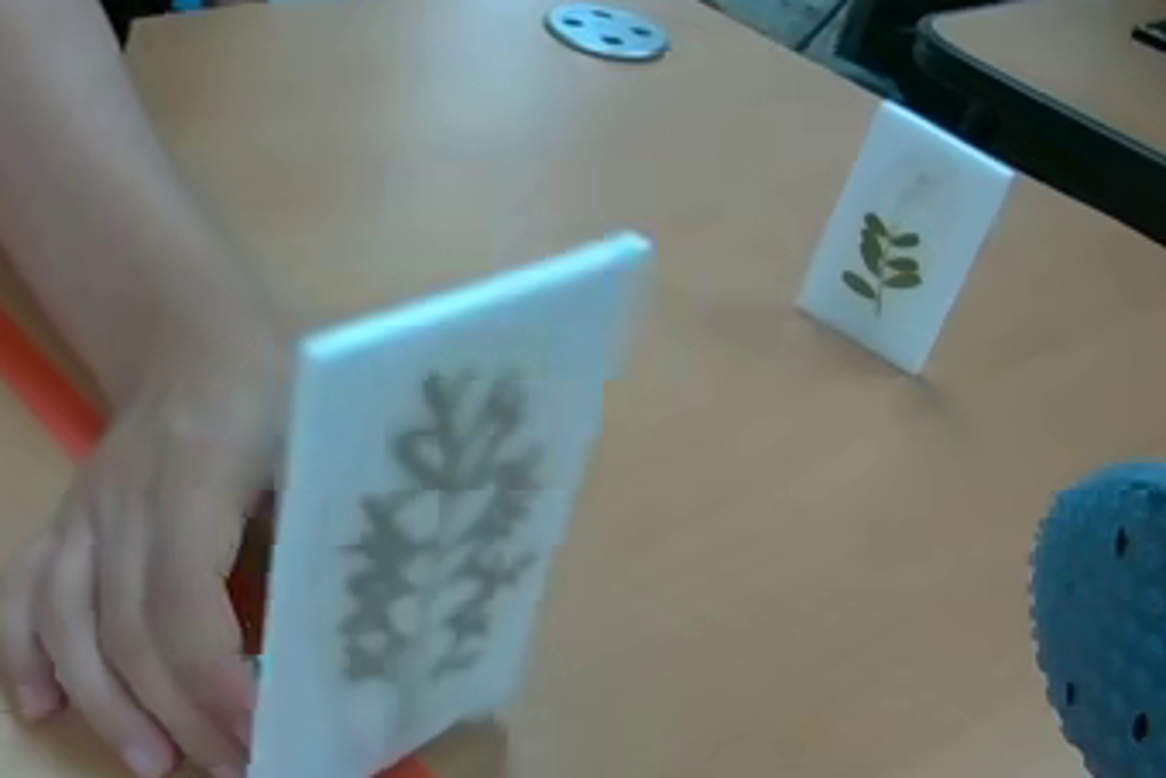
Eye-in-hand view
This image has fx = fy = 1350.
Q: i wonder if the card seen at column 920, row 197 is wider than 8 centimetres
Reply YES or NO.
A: NO
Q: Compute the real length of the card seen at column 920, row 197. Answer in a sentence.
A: Based on the photo, the length of the card seen at column 920, row 197 is estimated at 0.096 metres.
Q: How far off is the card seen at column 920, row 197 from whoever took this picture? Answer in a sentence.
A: The depth of the card seen at column 920, row 197 is 0.546 metres.
